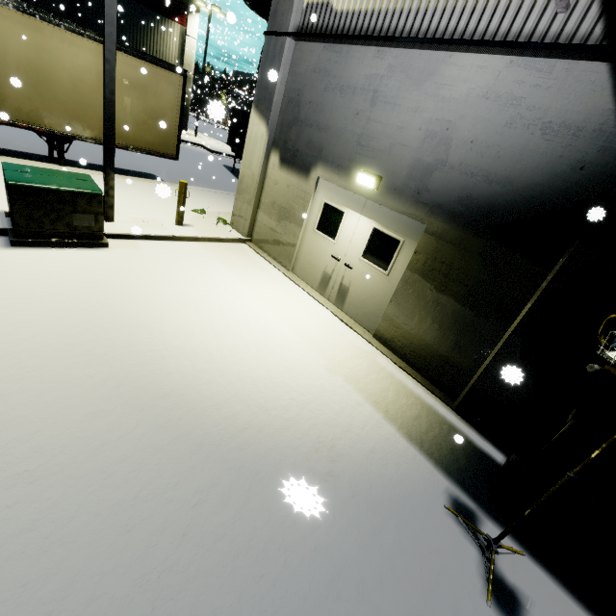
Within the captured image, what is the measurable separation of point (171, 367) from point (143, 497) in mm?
1730

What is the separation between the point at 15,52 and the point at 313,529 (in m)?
12.4

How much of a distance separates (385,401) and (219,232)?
667 cm

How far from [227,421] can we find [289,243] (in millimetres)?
5401

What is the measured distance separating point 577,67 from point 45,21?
38.2 feet

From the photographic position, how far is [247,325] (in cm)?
561

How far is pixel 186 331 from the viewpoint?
16.3 feet

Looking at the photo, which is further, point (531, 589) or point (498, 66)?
point (498, 66)

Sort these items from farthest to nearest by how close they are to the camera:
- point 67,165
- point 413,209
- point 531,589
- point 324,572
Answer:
point 67,165 > point 413,209 > point 531,589 > point 324,572

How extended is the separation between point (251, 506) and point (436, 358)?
404 centimetres

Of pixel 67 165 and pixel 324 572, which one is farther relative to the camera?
pixel 67 165

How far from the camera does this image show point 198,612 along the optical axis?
2.28 meters

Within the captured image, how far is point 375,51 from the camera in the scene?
5773mm

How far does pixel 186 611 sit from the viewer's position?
2264 millimetres

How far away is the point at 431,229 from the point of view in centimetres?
541

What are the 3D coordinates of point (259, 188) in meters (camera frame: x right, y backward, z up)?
(-1.37, -8.66, 3.37)

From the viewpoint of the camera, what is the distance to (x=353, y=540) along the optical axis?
9.91 feet

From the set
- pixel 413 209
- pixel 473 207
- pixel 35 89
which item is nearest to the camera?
pixel 473 207

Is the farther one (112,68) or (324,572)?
(112,68)

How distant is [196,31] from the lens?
86.3 feet

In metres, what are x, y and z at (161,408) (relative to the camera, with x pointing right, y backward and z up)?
(-1.73, -3.63, -1.18)

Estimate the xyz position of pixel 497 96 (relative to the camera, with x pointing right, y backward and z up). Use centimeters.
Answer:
(277, -450, 309)

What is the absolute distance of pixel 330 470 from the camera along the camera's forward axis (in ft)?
11.8
